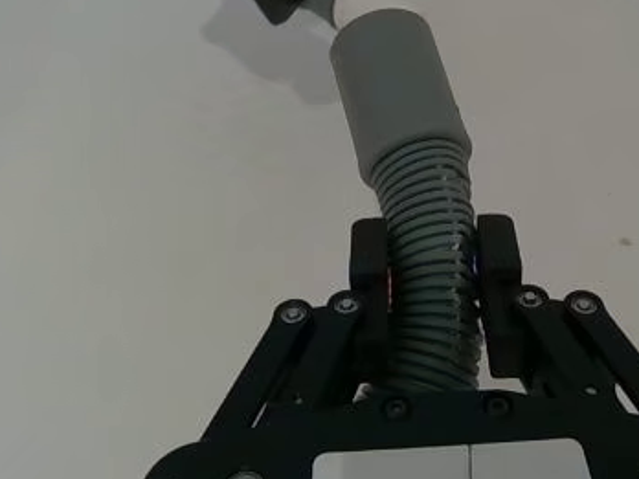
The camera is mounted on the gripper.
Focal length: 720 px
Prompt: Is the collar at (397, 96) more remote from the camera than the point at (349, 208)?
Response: no

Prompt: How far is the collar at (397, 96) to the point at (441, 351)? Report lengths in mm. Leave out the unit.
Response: 61

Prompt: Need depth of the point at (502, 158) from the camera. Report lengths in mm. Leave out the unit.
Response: 346

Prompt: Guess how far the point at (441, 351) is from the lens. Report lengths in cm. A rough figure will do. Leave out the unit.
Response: 15

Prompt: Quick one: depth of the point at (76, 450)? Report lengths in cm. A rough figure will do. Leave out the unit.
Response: 26

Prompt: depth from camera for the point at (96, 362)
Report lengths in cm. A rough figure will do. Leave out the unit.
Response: 28

